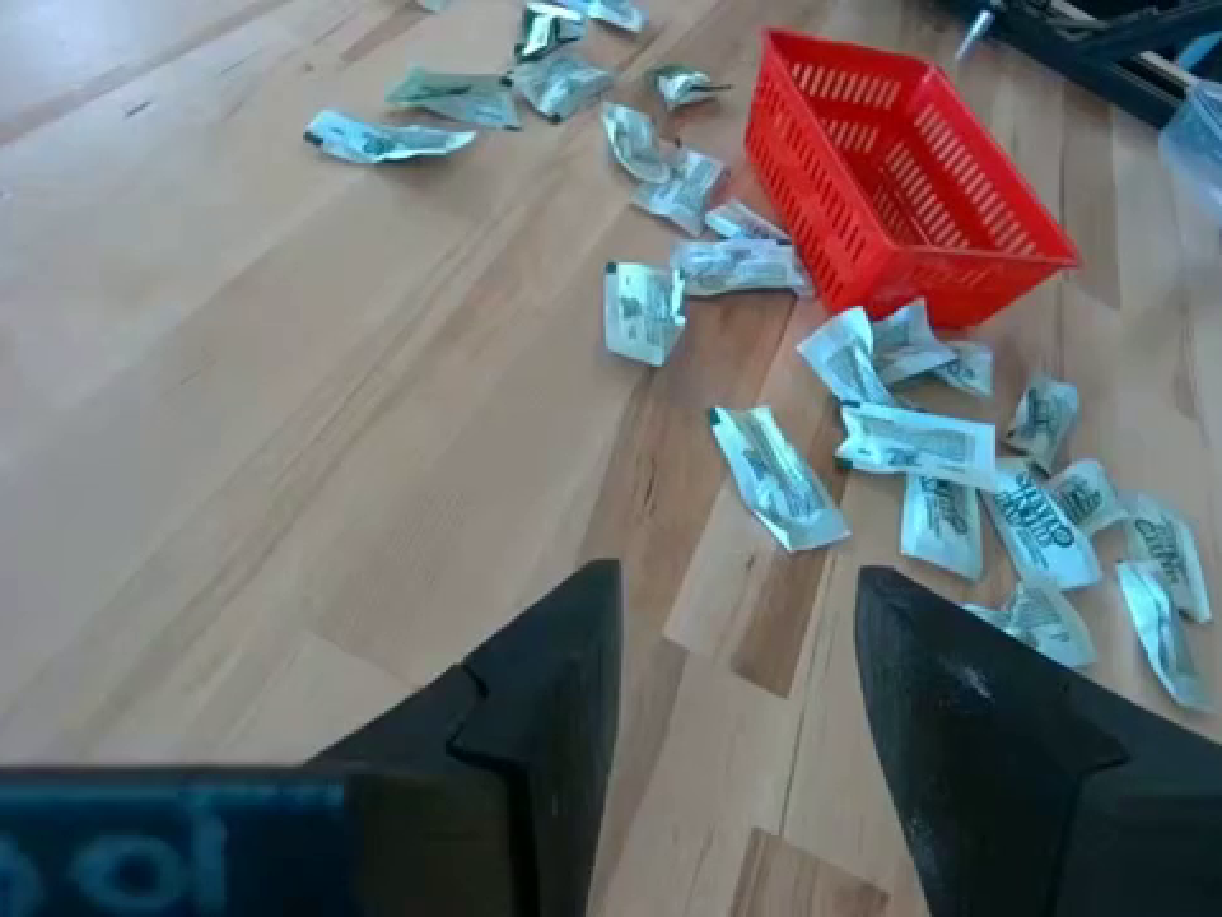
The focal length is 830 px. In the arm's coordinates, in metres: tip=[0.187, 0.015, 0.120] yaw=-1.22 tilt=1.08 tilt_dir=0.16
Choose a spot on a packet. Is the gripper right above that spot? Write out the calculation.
Packet: pixel (785, 495)
Spot straight below the gripper: (542, 860)
Error right in the image ≈ 0.074 m
Error up in the image ≈ 0.126 m
Image right, in the arm's axes = (cos(yaw), sin(yaw)) = (cos(-1.22), sin(-1.22)) = (0.344, -0.939)
Image up, in the arm's axes = (-sin(yaw), cos(yaw)) = (0.939, 0.344)
Move = error right × image right + error up × image up = 0.074 × (0.344, -0.939) + 0.126 × (0.939, 0.344) = (0.144, -0.026) m
Target = tip + move = (0.187, 0.015) + (0.144, -0.026) = (0.331, -0.011) m
Length of the move = √(0.144² + (-0.026)²) = 0.146 m
Lined up (within 0.02 m)? 0.146 ≥ 0.02, so no
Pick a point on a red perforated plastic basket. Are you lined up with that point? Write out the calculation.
Red perforated plastic basket: pixel (915, 217)
Spot straight below the gripper: (542, 860)
Error right in the image ≈ 0.162 m
Error up in the image ≈ 0.325 m
Image right, in the arm's axes = (cos(yaw), sin(yaw)) = (cos(-1.22), sin(-1.22)) = (0.344, -0.939)
Image up, in the arm's axes = (-sin(yaw), cos(yaw)) = (0.939, 0.344)
Move = error right × image right + error up × image up = 0.162 × (0.344, -0.939) + 0.325 × (0.939, 0.344) = (0.361, -0.040) m
Target = tip + move = (0.187, 0.015) + (0.361, -0.040) = (0.548, -0.025) m
Length of the move = √(0.361² + (-0.040)²) = 0.363 m
Lined up (within 0.02 m)? 0.363 ≥ 0.02, so no
